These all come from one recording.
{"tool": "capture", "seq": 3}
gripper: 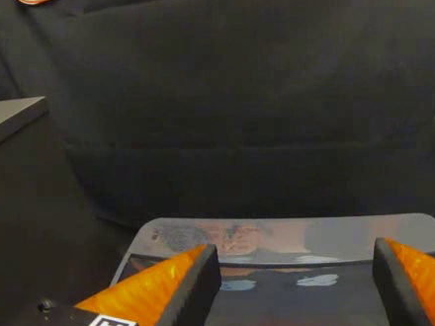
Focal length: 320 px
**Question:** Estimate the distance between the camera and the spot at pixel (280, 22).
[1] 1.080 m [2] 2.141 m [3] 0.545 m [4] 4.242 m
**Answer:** 3

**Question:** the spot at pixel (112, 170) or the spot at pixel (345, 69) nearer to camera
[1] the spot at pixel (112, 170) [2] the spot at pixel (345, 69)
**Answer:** 2

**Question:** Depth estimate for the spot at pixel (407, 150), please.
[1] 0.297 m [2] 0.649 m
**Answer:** 2

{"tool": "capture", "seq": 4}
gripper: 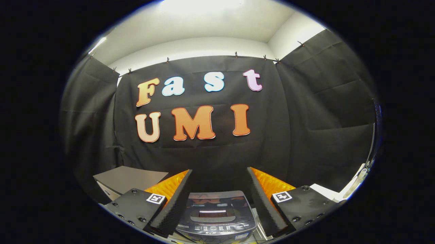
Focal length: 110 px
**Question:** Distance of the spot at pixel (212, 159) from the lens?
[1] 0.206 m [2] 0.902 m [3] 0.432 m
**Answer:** 2

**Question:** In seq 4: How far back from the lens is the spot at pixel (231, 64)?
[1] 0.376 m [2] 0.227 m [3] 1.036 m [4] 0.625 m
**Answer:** 3

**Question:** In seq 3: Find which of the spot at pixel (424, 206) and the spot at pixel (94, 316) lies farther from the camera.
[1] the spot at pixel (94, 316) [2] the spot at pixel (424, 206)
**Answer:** 2

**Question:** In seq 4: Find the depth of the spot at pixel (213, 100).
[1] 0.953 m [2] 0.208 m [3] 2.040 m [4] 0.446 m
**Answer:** 1

